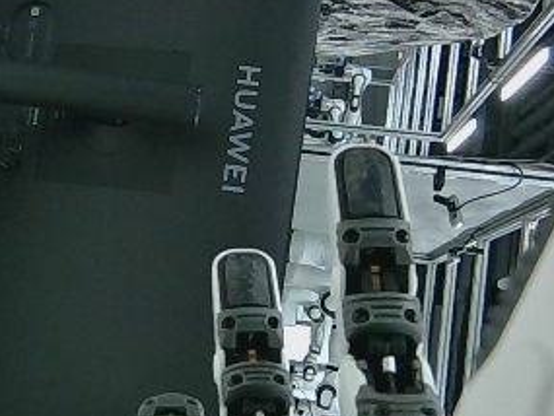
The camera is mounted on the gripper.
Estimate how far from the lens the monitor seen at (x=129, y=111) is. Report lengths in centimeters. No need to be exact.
Around 67 centimeters.
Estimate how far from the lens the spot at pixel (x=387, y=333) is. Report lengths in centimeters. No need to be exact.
Around 20 centimeters.
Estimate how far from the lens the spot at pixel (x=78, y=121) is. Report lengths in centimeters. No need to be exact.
Around 75 centimeters.
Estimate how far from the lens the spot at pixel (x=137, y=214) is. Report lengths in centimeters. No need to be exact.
Around 72 centimeters.
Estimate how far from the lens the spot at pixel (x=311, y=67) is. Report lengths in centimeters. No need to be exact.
Around 75 centimeters.
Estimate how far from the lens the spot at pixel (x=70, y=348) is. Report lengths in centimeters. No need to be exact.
Around 71 centimeters.
